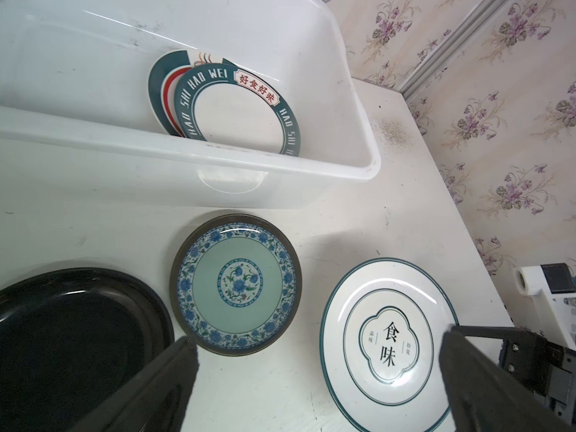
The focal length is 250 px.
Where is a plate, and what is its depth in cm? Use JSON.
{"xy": [235, 278], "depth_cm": 30.0}
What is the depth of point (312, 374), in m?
0.307
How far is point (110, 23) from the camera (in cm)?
34.4
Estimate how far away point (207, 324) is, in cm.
26.7
